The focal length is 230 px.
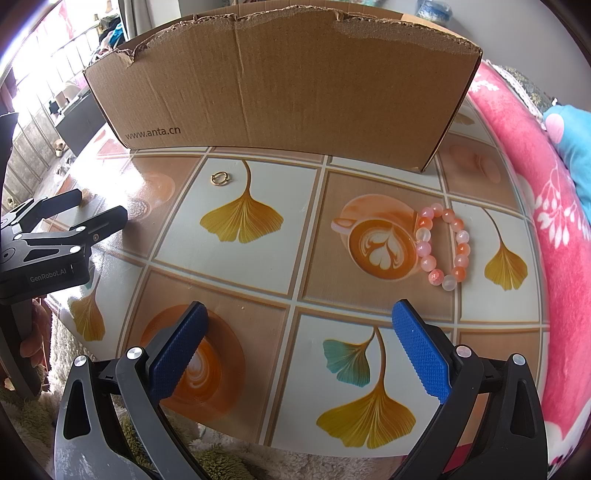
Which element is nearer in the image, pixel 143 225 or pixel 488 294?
pixel 488 294

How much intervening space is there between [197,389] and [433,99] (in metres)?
0.21

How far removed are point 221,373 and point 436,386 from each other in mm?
98

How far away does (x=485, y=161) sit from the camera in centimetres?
16.3

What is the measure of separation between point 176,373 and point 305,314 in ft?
0.23

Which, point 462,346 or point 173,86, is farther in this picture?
point 173,86

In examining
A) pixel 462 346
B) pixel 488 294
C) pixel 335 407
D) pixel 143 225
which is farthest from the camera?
pixel 143 225

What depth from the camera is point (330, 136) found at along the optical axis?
5.73 inches

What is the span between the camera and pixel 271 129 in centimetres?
14.7

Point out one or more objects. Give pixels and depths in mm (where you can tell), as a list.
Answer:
- pink blanket [561,267]
- cardboard box [288,88]: 115 mm
- small gold ring [221,178]
- table [258,266]: 124 mm

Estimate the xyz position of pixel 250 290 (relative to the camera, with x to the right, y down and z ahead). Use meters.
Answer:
(-0.027, 0.025, 0.117)

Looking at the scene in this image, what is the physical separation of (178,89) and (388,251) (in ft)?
0.59

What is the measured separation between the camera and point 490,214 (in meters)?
0.14

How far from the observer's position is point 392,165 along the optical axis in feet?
0.52

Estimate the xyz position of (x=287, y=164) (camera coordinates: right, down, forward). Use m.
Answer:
(-0.011, -0.057, 0.158)

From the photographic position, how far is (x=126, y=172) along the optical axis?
162 millimetres

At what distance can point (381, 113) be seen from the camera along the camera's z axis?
4.71 inches

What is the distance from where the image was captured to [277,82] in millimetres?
111
